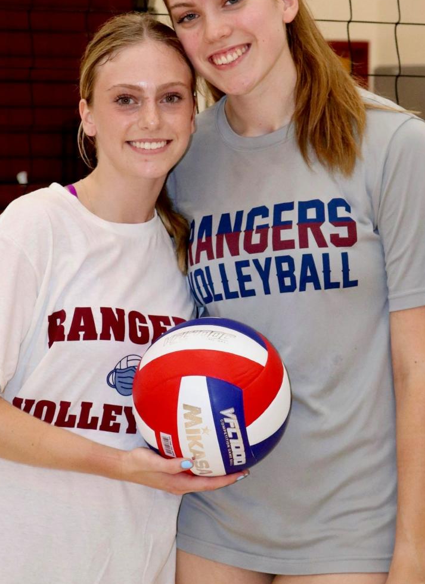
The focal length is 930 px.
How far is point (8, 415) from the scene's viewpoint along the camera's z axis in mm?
1475

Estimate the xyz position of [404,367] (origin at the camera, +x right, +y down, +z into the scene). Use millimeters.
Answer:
(316, 123, 1532)

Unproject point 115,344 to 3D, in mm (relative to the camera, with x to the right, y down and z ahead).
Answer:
(-163, 88, 1559)

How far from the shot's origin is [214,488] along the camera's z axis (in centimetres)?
148

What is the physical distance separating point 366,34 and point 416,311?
320 inches

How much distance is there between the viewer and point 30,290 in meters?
1.50

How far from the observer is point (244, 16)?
1.56m

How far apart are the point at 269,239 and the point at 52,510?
0.58m

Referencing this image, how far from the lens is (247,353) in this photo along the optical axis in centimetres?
147

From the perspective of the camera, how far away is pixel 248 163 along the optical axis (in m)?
1.63

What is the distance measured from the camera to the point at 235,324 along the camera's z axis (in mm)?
1528

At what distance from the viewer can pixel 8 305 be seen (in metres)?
1.46

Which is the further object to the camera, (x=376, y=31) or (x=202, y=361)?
(x=376, y=31)

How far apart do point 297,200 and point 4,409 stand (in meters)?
0.59

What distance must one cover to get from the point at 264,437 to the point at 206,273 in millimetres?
324

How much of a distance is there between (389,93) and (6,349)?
8.25 metres

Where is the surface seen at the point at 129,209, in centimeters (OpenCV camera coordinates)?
(-15, -15, 165)

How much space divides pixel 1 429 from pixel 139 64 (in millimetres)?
660

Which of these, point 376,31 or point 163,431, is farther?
point 376,31

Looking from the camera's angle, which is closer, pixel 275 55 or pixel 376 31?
pixel 275 55

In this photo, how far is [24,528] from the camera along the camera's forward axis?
1.54 m
